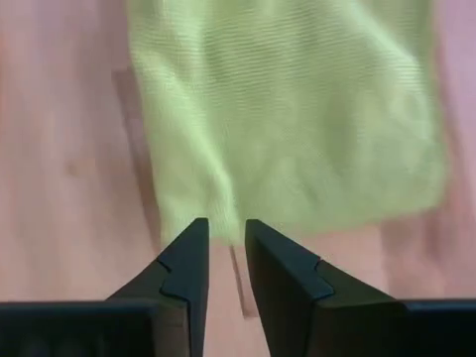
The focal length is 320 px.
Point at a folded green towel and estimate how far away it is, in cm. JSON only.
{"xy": [285, 109], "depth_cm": 16.1}
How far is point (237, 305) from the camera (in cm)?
19.1
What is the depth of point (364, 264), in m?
0.188
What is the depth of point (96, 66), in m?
0.169
